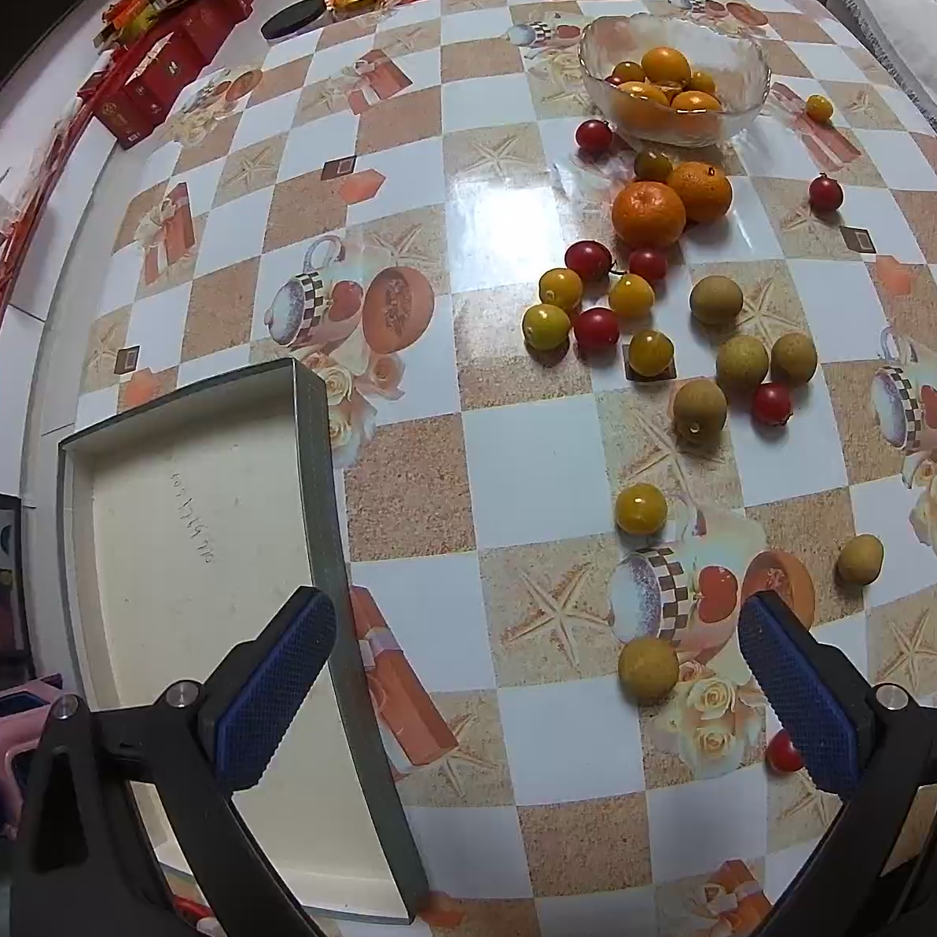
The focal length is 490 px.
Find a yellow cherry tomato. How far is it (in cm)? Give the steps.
Pixel: (545, 325)
Edge pixels: (522, 327), (570, 327)
Span in the image = 570 - 522 = 48 px
Real span ~ 2.2 cm
Distance from the camera = focal length * real span / span in the image = 490 * 2.2 / 48 = 22.5 cm
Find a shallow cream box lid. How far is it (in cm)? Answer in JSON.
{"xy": [200, 505], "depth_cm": 22.5}
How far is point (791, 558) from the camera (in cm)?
20.7
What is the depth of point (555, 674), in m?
0.20
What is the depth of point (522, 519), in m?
0.22
